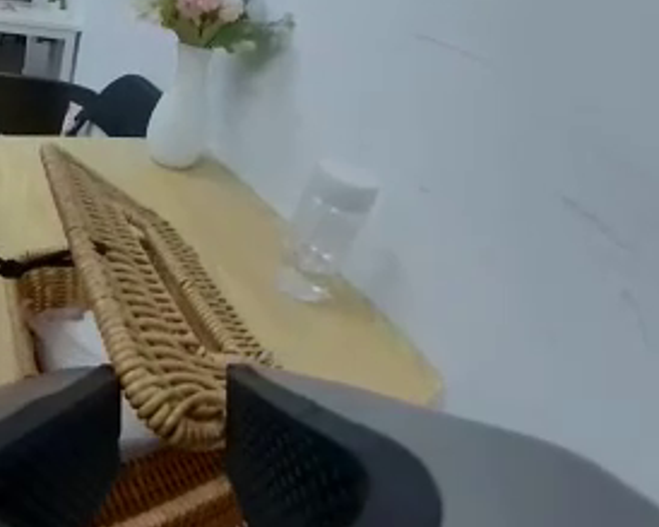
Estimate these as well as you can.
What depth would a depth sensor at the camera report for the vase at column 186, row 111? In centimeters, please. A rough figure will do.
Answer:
Approximately 51 cm.
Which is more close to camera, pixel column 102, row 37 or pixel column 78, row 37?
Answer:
Pixel column 102, row 37.
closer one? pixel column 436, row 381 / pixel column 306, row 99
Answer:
Pixel column 436, row 381.
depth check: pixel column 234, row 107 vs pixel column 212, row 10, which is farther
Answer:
Pixel column 234, row 107.
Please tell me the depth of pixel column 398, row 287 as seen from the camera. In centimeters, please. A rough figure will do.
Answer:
Approximately 45 cm.
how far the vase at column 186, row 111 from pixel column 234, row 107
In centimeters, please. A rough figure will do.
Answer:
Approximately 11 cm.
